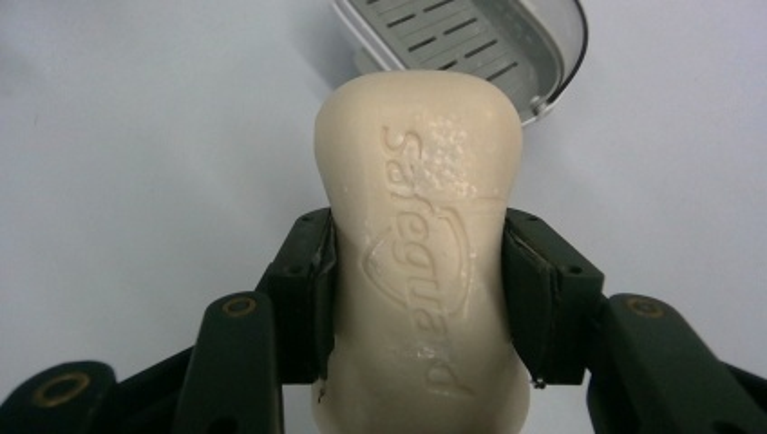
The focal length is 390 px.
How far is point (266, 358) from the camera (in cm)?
5.5
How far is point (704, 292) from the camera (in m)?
0.210
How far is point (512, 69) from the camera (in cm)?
20.6
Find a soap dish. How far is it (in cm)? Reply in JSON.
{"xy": [543, 55], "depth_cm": 20.3}
